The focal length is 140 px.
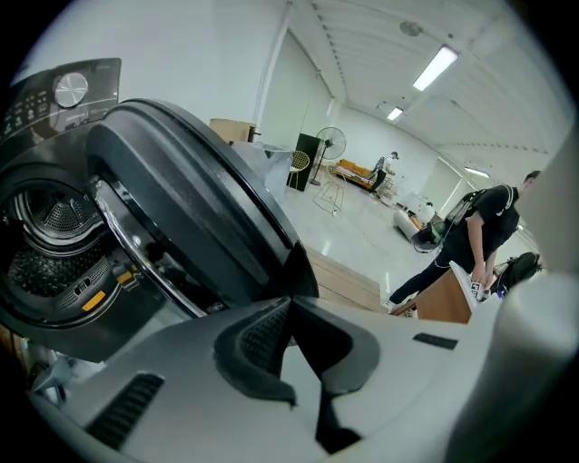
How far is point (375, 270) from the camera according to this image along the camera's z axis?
145.7 centimetres

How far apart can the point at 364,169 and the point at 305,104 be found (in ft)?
10.822

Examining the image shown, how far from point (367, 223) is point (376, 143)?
3.716 metres

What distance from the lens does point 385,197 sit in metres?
4.280

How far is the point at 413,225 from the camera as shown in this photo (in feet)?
8.006

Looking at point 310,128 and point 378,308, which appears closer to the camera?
point 378,308

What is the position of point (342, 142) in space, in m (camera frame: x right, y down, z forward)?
(1.259, -2.123, 2.777)

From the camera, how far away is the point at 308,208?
2.157m

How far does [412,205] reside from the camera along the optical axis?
13.984 ft

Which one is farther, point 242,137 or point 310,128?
point 310,128

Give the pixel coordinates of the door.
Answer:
[191, 209]

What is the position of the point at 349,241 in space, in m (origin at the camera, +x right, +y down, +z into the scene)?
(0.827, 0.131, 1.778)

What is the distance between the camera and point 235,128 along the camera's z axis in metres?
1.120

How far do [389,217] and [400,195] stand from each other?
7.120 feet

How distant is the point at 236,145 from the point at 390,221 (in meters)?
3.592

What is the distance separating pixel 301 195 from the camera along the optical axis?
8.160 feet

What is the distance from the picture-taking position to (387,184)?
414.3 cm

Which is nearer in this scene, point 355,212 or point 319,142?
point 319,142
